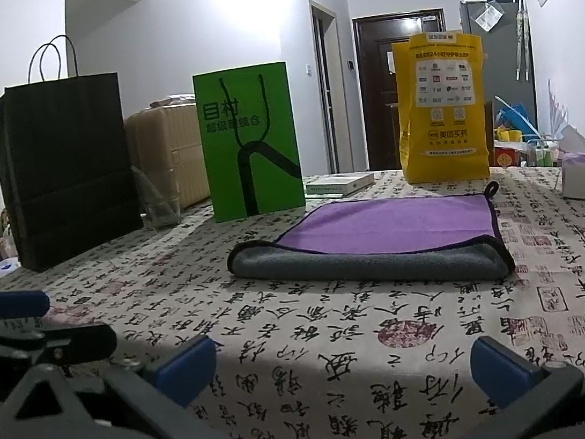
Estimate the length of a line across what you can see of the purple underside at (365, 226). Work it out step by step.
Real size ≈ 28.6 cm
Endpoints: (288, 231), (492, 220)
Size in pixels = √((492 − 288)² + (231 − 220)²) = 204 px
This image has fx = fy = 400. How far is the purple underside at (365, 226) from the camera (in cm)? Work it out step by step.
Distance from the camera = focal length × real size / size in pixels = 400 × 28.6 / 204 = 56.1 cm
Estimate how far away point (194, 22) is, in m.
2.988
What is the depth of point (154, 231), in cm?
69.9
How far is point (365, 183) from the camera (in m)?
0.851
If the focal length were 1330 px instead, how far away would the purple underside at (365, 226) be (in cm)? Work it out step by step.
Distance from the camera = focal length × real size / size in pixels = 1330 × 28.6 / 204 = 186.5 cm
